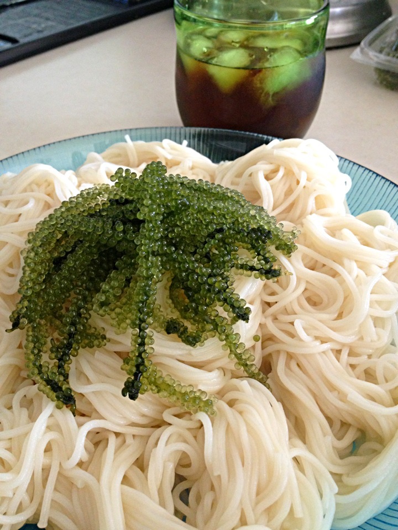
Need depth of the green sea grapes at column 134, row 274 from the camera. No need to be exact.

29 centimeters

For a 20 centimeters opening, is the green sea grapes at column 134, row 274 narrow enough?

Yes

